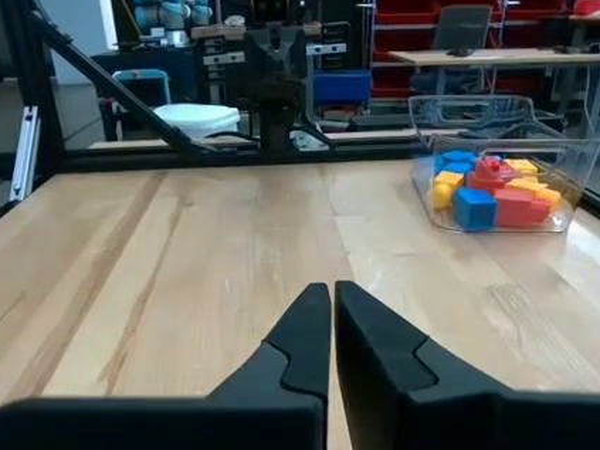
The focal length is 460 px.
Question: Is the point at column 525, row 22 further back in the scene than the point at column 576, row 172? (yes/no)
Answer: yes

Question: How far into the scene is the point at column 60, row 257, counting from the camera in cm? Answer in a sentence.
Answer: The camera is 46.9 cm from the point at column 60, row 257.

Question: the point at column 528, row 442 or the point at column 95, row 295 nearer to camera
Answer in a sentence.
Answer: The point at column 528, row 442 is closer.

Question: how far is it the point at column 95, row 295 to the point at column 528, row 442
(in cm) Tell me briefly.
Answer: Close to 42.3 cm.

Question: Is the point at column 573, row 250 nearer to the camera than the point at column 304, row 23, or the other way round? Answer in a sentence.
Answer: The point at column 573, row 250 is nearer.

